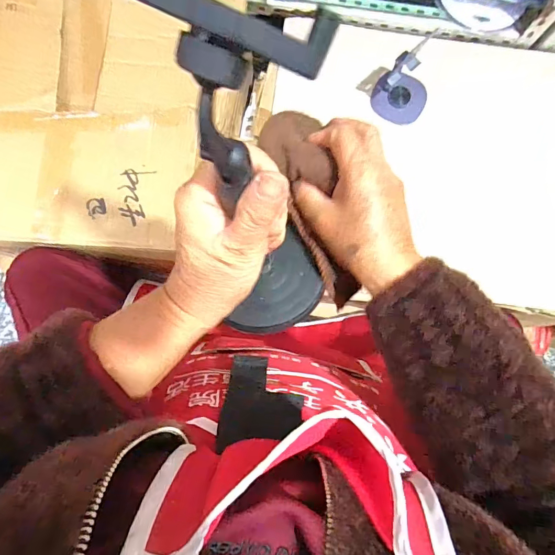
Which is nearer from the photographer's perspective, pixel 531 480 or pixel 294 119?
pixel 531 480

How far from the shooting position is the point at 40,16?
60.8 centimetres

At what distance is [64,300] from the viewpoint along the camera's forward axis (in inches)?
20.91

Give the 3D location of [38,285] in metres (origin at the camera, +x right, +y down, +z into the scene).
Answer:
(-0.312, 0.011, 0.534)

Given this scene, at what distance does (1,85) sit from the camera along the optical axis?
0.607 metres

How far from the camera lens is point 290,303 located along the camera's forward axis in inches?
13.24

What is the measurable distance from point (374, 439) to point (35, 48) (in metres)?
0.719

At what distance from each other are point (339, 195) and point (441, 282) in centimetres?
9.9

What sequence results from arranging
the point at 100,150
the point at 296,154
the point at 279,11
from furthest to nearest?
the point at 279,11 → the point at 100,150 → the point at 296,154

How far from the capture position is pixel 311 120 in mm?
369

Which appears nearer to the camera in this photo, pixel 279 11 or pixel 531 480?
pixel 531 480

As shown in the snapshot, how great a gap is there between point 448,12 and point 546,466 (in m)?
0.663

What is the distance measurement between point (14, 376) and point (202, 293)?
125mm

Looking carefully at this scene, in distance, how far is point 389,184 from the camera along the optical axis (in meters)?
0.305

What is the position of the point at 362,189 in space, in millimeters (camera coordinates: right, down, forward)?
(62, -65, 299)

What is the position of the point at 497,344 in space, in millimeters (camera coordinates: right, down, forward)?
(151, 46, 281)

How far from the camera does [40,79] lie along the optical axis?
61.7 centimetres

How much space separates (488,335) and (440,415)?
66mm

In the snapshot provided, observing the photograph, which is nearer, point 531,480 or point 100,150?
point 531,480

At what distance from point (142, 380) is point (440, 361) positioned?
0.204m

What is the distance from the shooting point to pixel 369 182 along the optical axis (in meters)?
0.299

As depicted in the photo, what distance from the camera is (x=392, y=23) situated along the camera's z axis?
651 millimetres

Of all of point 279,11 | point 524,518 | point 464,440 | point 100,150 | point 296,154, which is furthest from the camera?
point 279,11
